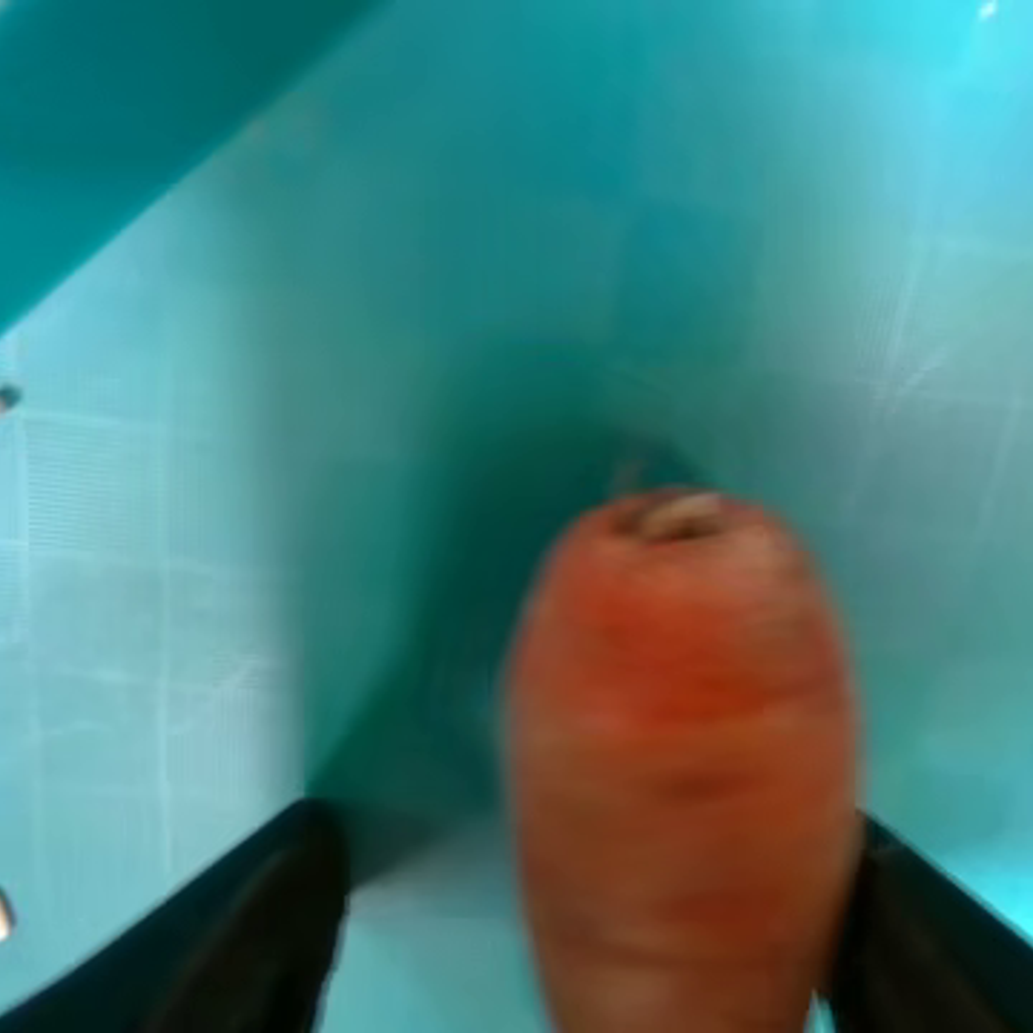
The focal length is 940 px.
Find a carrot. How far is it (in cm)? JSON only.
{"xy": [684, 816], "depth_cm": 7.1}
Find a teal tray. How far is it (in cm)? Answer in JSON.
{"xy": [1011, 274], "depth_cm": 8.1}
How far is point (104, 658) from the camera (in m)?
0.087
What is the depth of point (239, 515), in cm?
8.3
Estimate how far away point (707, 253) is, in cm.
7.9
